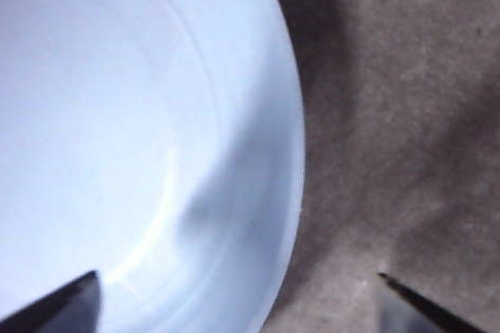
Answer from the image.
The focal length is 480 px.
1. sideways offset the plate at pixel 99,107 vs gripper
left by 4.6 centimeters
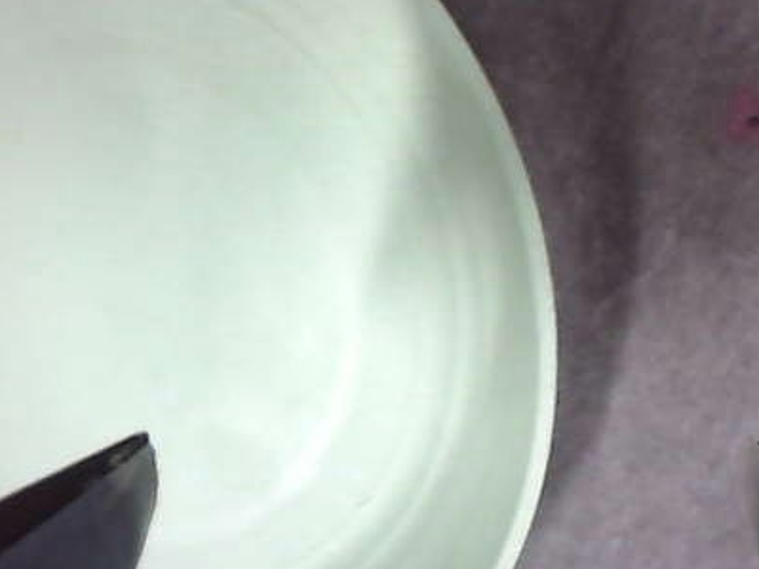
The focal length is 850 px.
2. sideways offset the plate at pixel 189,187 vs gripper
left by 6.0 centimeters
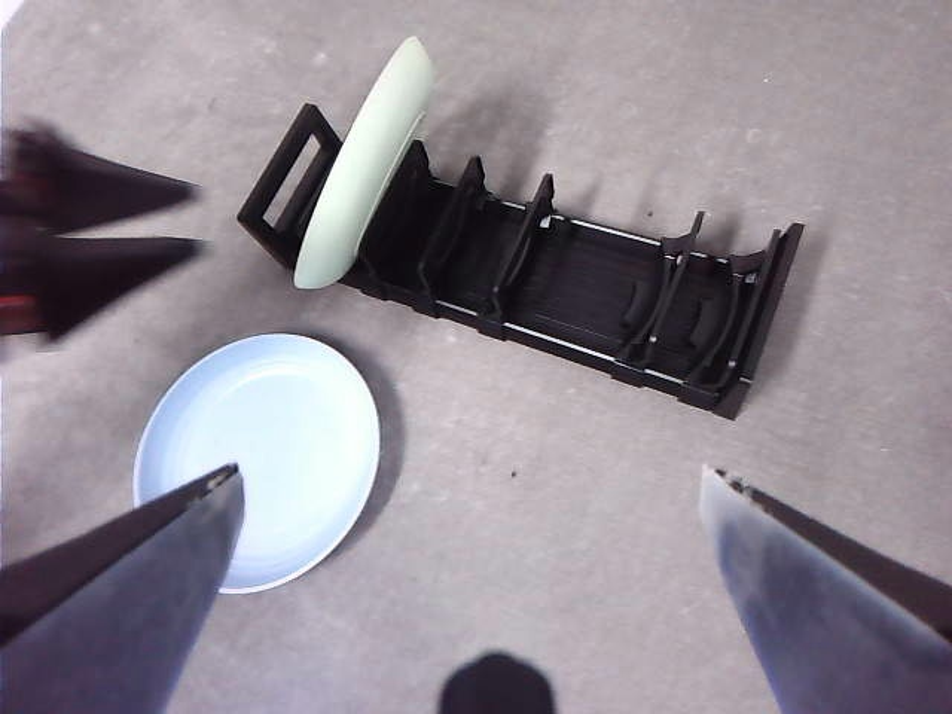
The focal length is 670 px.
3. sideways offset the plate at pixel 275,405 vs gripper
left by 17.2 centimeters
